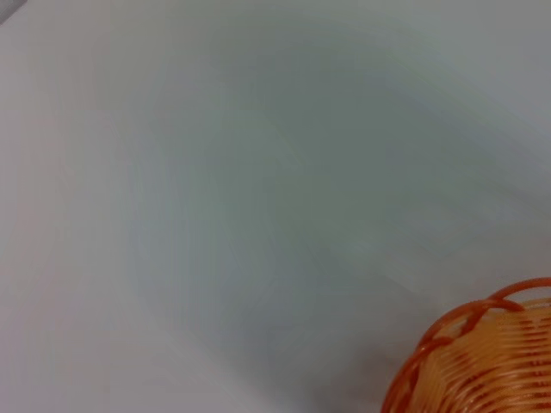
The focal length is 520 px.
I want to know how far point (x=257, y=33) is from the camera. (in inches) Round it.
11 in.
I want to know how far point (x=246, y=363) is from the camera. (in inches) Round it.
8 in.
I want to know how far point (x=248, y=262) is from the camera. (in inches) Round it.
9 in.
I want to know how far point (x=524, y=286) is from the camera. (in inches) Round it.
9 in.
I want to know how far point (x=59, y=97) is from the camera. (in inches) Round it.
10 in.
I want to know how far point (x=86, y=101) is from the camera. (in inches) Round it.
10 in.
